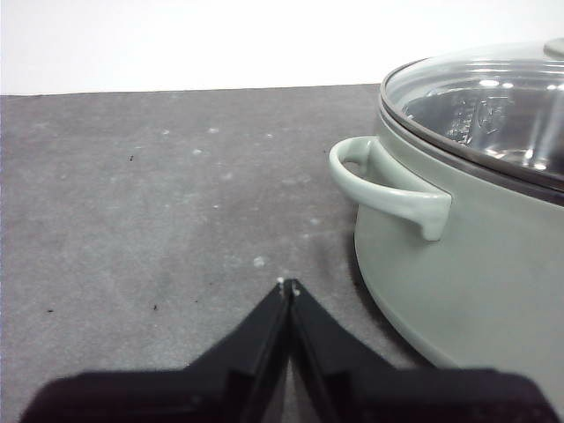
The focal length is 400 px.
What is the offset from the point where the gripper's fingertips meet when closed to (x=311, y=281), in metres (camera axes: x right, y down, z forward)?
(0.018, 0.027, 0.175)

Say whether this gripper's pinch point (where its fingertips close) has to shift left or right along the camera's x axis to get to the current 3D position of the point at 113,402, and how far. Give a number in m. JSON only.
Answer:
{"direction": "left", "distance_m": 0.023}

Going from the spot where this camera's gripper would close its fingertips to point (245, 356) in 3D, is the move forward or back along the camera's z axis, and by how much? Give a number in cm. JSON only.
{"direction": "back", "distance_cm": 4.9}

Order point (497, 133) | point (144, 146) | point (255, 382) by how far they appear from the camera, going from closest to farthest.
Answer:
point (255, 382) → point (497, 133) → point (144, 146)

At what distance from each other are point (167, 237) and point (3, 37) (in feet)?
1.858

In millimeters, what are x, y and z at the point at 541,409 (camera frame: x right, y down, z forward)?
(33, 26, 52)

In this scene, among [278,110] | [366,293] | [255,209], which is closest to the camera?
[366,293]

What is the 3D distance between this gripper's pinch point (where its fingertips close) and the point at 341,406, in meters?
0.073

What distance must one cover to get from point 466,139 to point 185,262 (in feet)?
0.818

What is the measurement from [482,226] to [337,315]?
5.41 inches

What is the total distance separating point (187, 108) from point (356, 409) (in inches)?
25.47

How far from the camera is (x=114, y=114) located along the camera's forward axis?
0.627 meters

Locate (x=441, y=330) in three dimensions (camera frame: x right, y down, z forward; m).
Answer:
(0.078, 0.060, 0.205)

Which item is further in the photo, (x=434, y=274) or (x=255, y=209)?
(x=255, y=209)

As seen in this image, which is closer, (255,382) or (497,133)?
(255,382)

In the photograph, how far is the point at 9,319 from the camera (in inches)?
10.90

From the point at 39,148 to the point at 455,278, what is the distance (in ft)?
1.737

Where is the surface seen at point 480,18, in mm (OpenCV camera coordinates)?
(352, -356, 736)

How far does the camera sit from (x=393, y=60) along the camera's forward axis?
2.490 feet

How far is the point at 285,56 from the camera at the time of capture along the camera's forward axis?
72.9cm

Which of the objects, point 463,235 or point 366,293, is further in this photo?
point 366,293

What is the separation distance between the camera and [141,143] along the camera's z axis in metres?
0.533

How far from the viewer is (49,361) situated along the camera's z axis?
0.248 m

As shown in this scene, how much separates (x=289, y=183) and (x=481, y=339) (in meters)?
0.280

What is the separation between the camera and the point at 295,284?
127 millimetres

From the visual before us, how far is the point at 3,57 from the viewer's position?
26.54 inches

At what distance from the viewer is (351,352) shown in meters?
0.085
